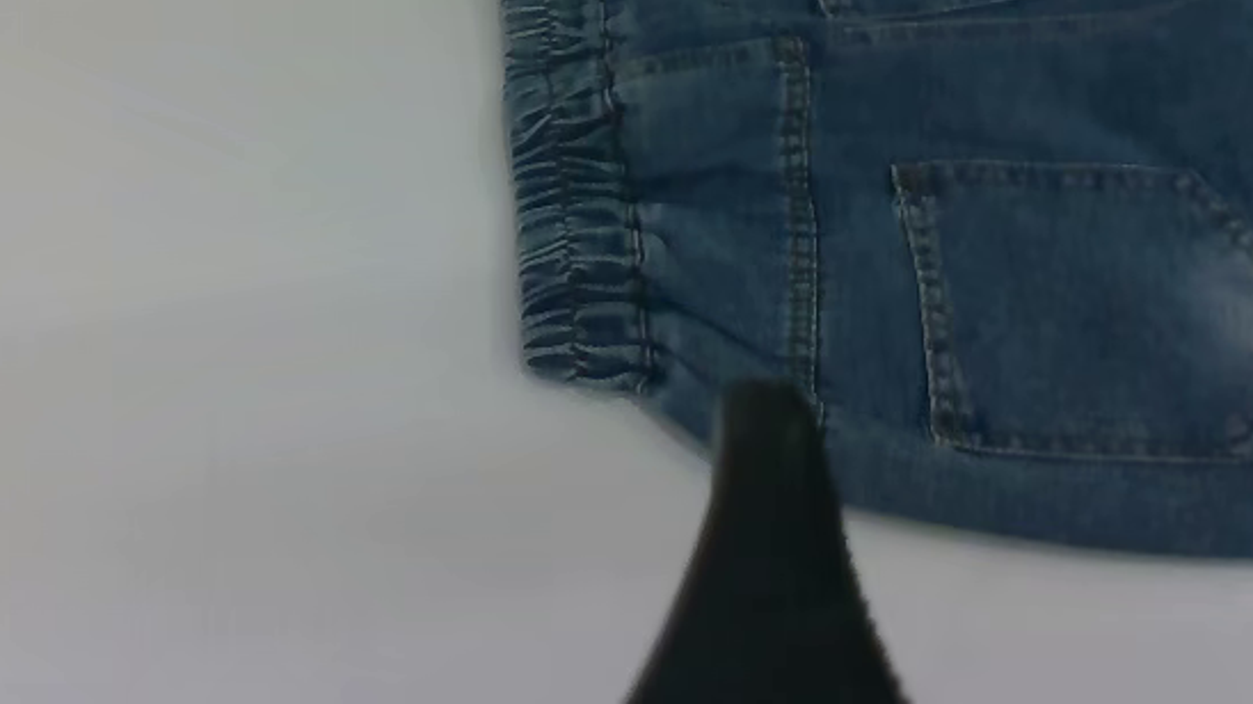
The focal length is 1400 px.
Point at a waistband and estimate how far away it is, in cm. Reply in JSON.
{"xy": [565, 131], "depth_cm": 52.0}
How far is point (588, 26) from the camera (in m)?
0.552
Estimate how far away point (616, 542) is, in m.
0.445
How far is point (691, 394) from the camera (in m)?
0.466
